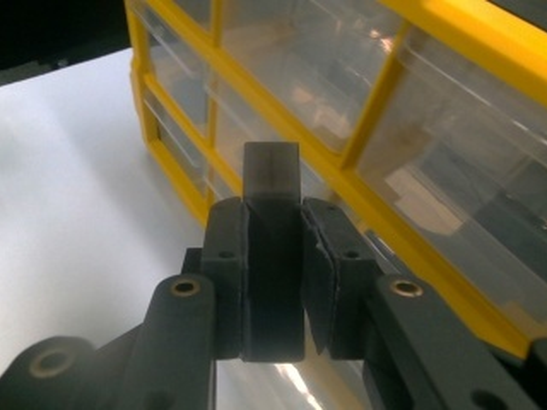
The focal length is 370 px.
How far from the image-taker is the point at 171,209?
1.360 feet

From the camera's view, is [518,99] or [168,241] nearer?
[518,99]

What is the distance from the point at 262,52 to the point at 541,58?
0.446ft

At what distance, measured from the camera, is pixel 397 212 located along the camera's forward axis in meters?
0.181

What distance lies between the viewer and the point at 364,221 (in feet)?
0.614

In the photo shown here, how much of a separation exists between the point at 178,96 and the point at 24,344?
0.261 m

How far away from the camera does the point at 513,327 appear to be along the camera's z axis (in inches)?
6.20

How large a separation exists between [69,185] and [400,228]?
37.9 cm

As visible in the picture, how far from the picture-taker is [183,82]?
1.019ft

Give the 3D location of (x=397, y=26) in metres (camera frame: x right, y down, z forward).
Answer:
(0.047, -0.068, 0.146)

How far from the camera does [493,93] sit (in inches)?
5.00

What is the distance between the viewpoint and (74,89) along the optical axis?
50.5cm

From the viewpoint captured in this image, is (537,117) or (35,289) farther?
(35,289)

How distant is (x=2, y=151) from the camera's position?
1.393ft

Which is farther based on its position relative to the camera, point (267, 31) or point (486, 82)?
point (267, 31)

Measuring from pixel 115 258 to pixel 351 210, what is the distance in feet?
0.887

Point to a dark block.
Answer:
[270,248]

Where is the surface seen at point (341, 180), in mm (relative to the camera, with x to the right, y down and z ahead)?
(33, -12, 191)
